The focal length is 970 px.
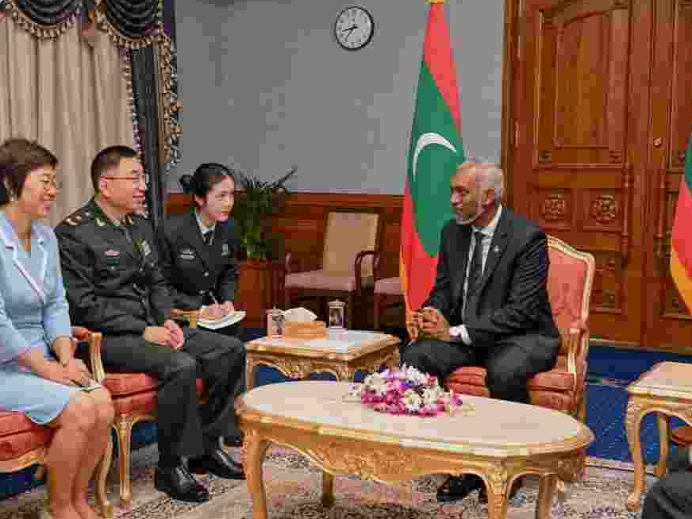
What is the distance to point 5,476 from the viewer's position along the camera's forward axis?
4.03 m

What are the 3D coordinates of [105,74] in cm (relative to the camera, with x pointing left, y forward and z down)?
(165, 672, -128)

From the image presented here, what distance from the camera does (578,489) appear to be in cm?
386

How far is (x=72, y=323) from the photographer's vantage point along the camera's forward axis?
12.9 ft

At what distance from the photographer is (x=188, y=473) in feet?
12.5

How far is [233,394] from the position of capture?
13.7 ft

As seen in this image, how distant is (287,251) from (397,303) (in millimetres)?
1159

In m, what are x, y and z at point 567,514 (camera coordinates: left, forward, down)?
(-0.81, 3.56, 0.93)

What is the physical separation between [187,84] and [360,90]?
139 cm

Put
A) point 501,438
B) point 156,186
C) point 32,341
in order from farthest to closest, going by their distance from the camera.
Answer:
point 156,186 → point 32,341 → point 501,438

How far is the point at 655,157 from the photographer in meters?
6.71

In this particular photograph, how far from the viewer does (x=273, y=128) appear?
8089 mm

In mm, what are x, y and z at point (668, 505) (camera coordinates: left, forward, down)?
(-767, 2312, 584)

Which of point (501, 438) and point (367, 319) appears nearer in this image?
point (501, 438)

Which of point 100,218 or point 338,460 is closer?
point 338,460

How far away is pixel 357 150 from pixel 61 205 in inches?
95.1

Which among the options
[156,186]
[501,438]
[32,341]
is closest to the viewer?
[501,438]

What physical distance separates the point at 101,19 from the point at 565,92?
3.26 metres

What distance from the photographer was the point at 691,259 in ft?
16.1

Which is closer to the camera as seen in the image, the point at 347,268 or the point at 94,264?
the point at 94,264

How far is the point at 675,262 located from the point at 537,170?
7.41ft

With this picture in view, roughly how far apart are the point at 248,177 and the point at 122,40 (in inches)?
72.3

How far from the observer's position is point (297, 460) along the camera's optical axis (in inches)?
167
